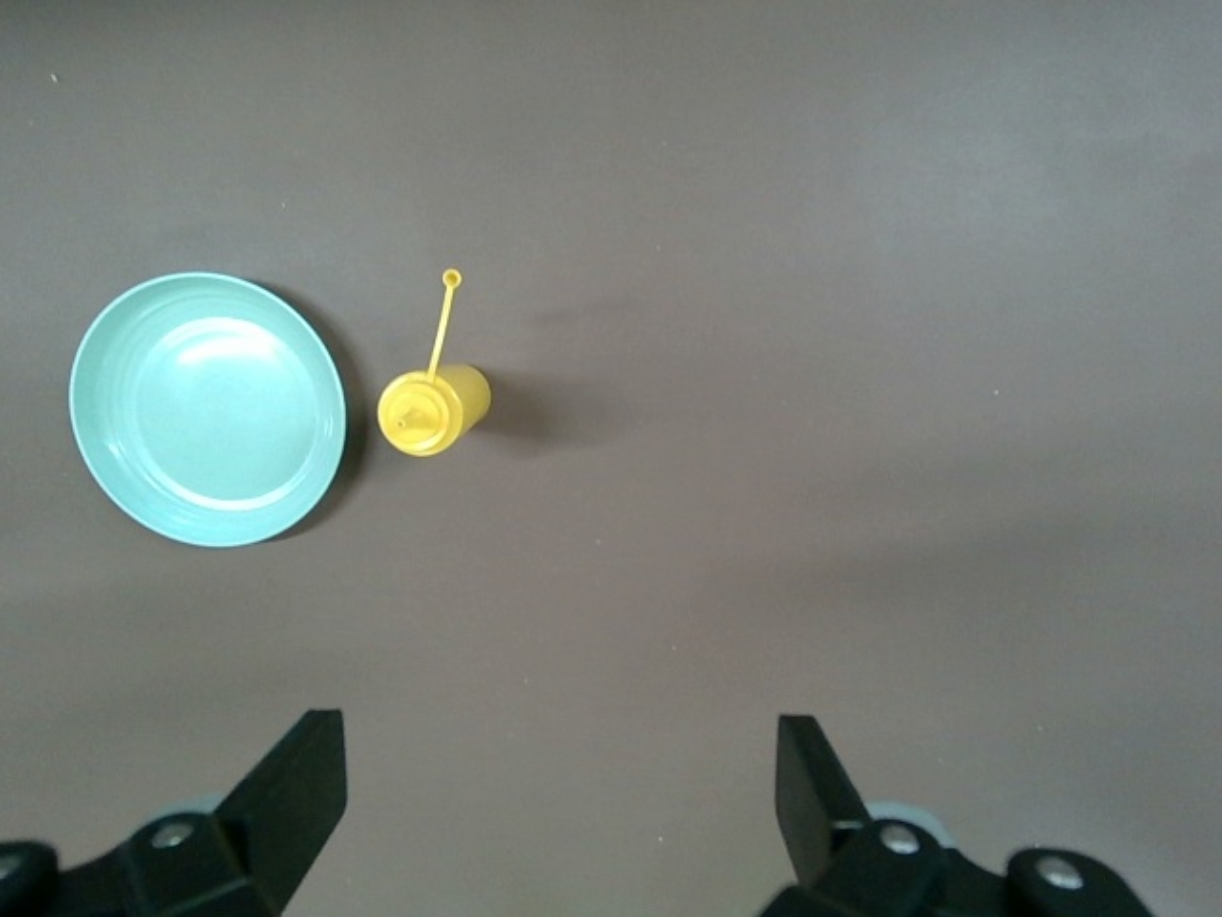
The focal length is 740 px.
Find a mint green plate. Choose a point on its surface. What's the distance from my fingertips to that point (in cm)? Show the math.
Where the fingertips would meet: pixel (567, 731), depth ≈ 16.4 cm
Mint green plate: pixel (205, 392), depth ≈ 54.5 cm
Forward = object depth - fingertip depth = 54.5 - 16.4 = 38.1 cm
Right of the fingertips ≈ -29.4 cm
Down from the fingertips ≈ -11.1 cm
Total distance = √(forward² + right² + down²) = √(38.1² + (-29.4)² + (-11.1)²) = 49.4 cm
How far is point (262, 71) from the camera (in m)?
0.517
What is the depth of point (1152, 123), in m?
0.529
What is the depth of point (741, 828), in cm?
61.9
